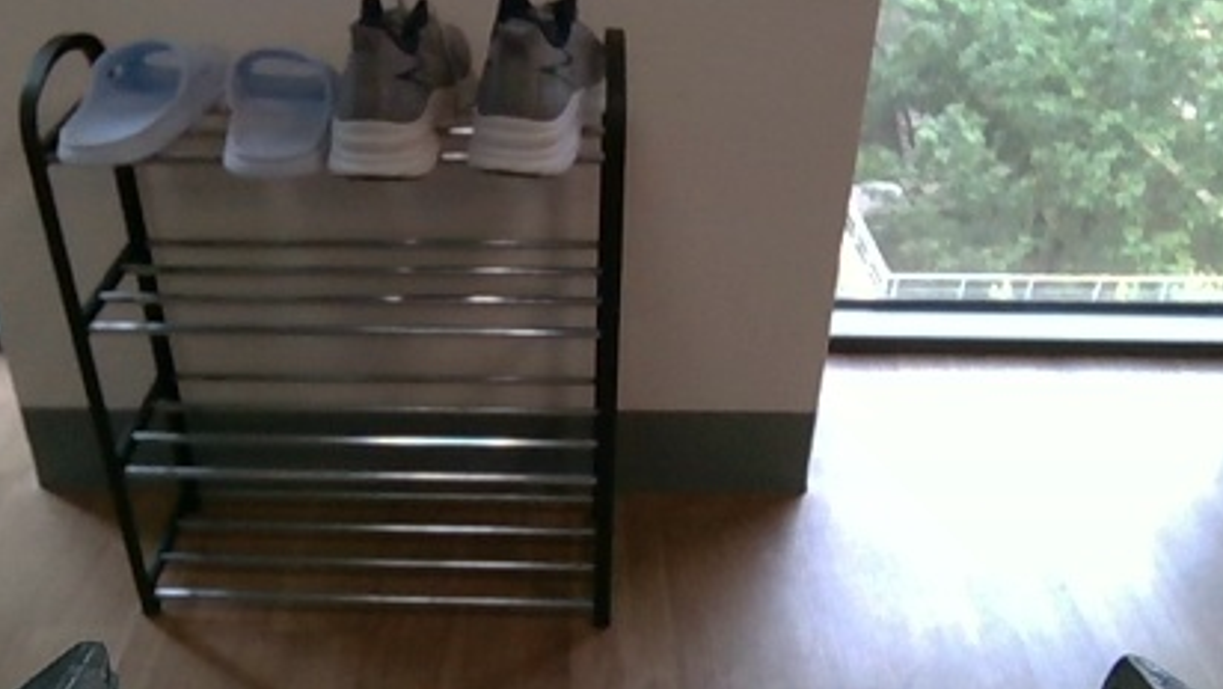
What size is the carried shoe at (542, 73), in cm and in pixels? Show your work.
Real size: about 15.2 cm
Edge pixels: (528, 173), (554, 0)
Size in the image = sqrt((554 - 528)^2 + (173 - 0)^2) = 175 px
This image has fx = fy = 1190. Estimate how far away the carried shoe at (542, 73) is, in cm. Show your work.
Depth = focal length * real size / size in the image = 1190 * 15.2 / 175 = 103.4 cm
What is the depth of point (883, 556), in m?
1.295
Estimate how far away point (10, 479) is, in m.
1.429
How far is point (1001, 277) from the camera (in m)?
1.707
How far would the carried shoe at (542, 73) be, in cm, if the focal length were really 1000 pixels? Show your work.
Depth = focal length * real size / size in the image = 1000 * 15.2 / 175 = 86.9 cm
